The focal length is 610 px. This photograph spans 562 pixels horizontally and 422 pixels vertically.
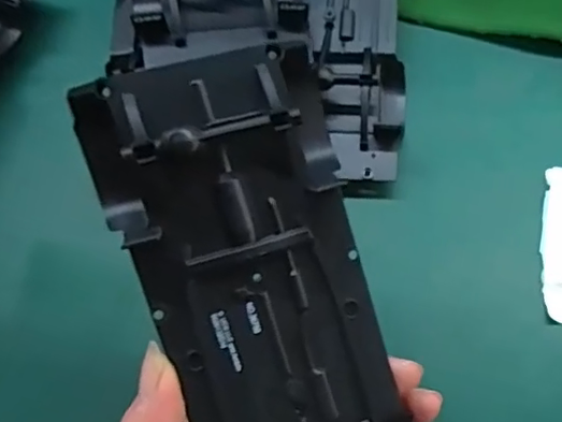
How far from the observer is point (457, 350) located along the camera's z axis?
250 millimetres

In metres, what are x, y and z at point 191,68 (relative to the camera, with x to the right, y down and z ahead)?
(-0.025, -0.042, 0.195)

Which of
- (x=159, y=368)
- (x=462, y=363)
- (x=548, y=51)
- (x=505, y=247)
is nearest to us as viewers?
(x=159, y=368)

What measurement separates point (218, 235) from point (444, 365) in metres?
0.115

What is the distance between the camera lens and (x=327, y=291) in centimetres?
20.1

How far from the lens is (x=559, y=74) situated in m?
0.307

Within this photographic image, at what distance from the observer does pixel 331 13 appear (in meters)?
0.322

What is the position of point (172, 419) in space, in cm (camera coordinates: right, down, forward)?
(-3.3, 6.4, 19.0)

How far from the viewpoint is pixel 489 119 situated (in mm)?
300

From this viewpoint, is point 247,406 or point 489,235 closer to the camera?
point 247,406

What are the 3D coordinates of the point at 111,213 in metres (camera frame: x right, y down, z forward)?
(-0.053, 0.001, 0.209)

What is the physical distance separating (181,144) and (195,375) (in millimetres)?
71

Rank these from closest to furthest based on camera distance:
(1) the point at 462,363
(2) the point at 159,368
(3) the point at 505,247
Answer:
(2) the point at 159,368 → (1) the point at 462,363 → (3) the point at 505,247

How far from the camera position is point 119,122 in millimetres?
191

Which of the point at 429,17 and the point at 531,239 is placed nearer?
the point at 531,239

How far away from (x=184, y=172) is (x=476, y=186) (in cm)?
15.6

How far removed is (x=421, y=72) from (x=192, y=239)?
16.9 centimetres

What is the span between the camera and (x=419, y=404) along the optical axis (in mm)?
210

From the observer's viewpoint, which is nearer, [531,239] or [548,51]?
[531,239]

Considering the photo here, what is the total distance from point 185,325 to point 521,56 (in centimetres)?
22.6

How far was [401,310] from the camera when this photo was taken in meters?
0.257

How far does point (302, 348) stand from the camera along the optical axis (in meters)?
0.200

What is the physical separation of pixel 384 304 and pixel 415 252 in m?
0.031
